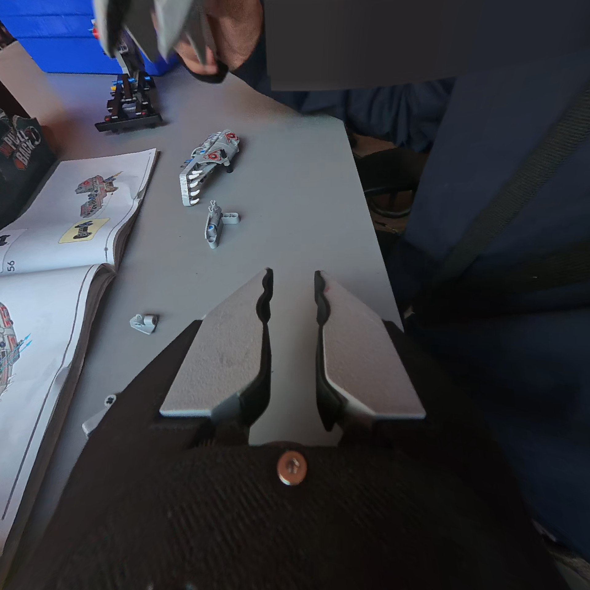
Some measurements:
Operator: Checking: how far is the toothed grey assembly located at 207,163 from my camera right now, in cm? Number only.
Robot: 26.9
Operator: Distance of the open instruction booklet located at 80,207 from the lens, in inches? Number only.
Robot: 10.5
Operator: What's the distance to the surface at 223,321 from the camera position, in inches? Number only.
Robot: 3.7
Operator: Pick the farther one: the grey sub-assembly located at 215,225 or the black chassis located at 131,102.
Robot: black chassis
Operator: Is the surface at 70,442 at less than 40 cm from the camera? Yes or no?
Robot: yes
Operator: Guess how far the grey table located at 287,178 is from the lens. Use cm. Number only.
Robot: 27.7
